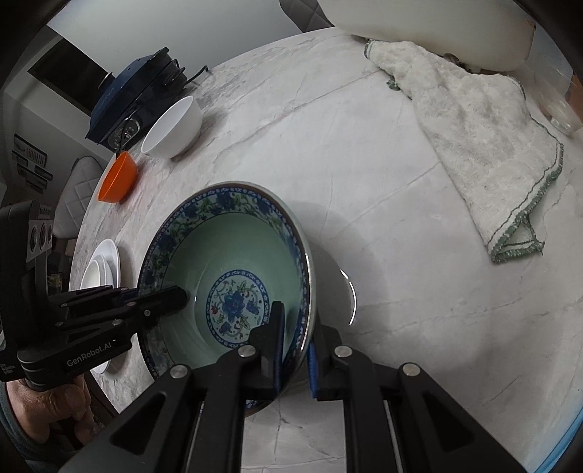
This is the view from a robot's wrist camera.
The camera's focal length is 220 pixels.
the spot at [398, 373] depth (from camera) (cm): 7
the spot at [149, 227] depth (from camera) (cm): 26
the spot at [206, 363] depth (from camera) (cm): 15
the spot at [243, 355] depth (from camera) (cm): 8
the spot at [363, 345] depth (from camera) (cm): 12
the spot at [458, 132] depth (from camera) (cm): 12
